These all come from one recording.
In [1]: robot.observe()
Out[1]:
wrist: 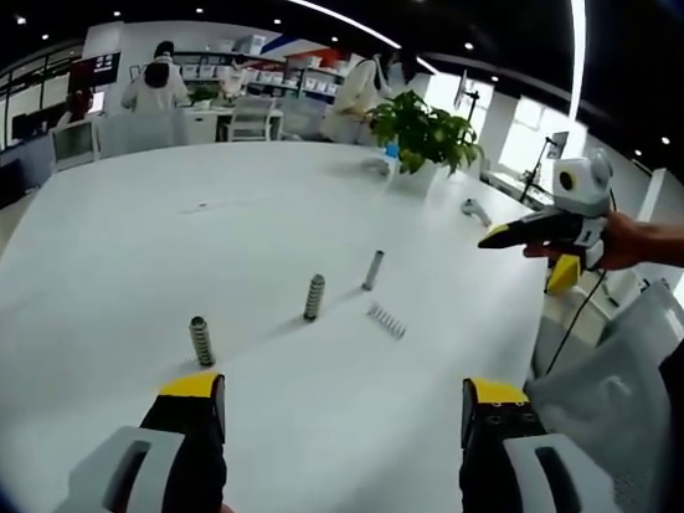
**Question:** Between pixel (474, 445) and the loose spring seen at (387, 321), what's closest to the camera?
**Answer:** Pixel (474, 445)

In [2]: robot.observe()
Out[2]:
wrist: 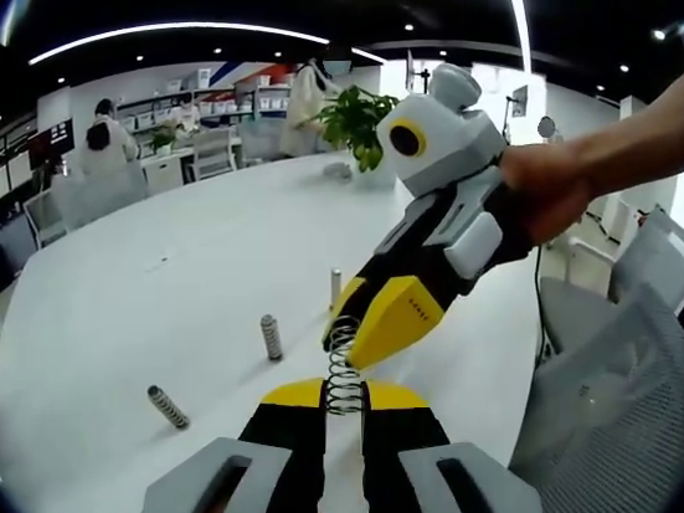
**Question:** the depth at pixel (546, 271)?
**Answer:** 187.8 cm

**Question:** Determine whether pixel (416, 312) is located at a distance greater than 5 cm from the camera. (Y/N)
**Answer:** Y

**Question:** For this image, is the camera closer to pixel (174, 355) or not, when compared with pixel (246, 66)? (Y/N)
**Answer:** Y

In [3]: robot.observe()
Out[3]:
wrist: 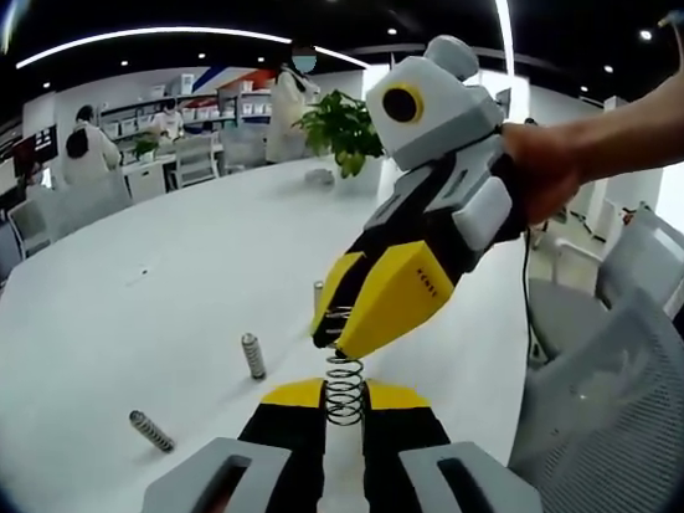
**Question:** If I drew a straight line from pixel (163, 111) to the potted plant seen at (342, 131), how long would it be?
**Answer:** 519.1 cm

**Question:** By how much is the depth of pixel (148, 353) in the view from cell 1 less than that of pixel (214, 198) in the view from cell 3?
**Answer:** 60.4 cm

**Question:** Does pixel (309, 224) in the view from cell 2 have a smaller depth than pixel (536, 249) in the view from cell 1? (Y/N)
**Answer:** N

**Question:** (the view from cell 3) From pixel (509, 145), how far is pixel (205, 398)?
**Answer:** 32.8 cm

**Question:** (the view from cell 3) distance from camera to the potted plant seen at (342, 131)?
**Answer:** 70.5 cm

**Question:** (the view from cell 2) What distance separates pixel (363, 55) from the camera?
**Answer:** 472.9 cm

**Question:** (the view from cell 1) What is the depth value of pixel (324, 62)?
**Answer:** 478.4 cm

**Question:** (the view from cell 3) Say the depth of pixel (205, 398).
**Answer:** 20.6 cm

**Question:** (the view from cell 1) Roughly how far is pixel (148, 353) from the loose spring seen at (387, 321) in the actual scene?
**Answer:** 27.3 cm

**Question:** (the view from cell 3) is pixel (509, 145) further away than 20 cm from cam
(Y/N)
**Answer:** N

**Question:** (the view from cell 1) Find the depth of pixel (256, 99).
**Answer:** 245.0 cm

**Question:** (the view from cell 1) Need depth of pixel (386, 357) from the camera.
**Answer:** 26.3 cm

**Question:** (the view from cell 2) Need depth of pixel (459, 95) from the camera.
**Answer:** 13.1 cm

